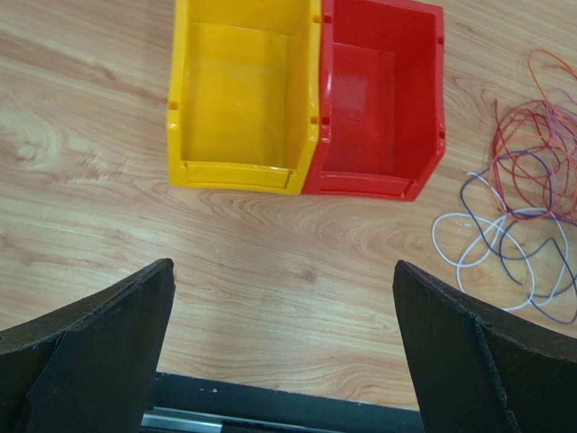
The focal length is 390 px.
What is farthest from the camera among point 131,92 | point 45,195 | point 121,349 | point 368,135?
point 368,135

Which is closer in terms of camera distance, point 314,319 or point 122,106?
point 122,106

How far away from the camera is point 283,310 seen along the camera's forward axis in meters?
0.389

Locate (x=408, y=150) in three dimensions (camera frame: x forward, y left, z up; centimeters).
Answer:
(39.8, -12.2, 6.7)

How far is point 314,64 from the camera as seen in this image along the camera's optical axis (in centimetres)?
32.8

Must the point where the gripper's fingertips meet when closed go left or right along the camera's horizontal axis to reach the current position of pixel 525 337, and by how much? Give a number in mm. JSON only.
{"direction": "right", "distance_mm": 50}

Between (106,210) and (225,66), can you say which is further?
(225,66)

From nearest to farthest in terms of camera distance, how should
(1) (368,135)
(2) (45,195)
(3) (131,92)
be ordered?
(2) (45,195), (3) (131,92), (1) (368,135)

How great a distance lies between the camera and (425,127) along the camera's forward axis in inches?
14.62

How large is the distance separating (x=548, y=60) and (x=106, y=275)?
0.570 m

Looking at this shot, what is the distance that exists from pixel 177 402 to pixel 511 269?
396mm

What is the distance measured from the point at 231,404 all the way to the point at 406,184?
0.272 m

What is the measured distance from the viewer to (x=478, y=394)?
0.083 metres

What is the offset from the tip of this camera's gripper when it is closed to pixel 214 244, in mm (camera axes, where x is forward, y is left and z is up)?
(227, 70, -7)

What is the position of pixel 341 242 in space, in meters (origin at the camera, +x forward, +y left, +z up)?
(0.408, -0.055, -0.027)

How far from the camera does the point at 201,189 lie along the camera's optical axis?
1.235ft

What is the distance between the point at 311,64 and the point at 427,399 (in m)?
0.282

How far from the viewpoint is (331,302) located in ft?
1.318

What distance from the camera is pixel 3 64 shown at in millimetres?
340

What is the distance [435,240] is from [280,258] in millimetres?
178

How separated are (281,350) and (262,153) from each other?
0.647 feet

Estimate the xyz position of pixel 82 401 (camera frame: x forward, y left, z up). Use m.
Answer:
(0.081, 0.044, -0.039)

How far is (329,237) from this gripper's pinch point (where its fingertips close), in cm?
26.0

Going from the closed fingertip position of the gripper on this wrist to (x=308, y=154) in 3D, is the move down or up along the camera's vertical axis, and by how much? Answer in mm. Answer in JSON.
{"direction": "up", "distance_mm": 73}

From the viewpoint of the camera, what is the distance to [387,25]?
0.382 metres

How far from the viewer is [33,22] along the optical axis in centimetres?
34.8

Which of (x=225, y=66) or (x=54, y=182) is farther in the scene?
(x=225, y=66)
